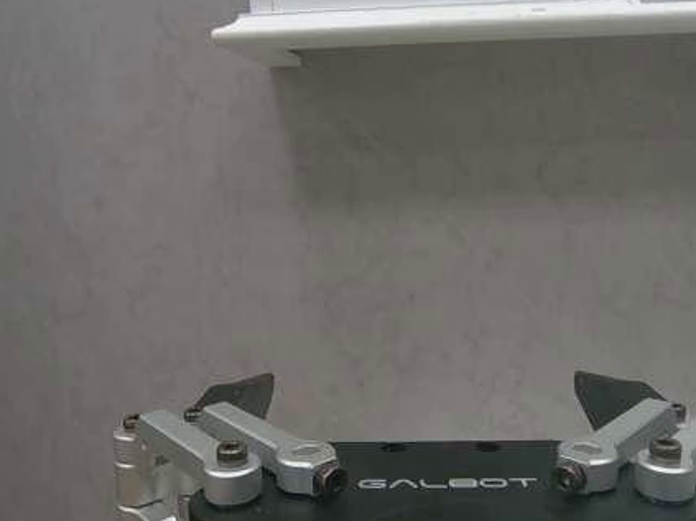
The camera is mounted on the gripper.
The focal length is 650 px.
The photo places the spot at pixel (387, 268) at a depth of 0.580 meters.
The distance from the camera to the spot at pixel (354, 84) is 0.559 meters.
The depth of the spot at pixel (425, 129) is 0.552 meters.
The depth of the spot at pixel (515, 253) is 0.554 meters.
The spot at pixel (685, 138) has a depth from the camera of 0.509 meters.
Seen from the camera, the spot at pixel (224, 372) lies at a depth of 0.633 meters.
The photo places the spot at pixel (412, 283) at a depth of 0.578 meters.
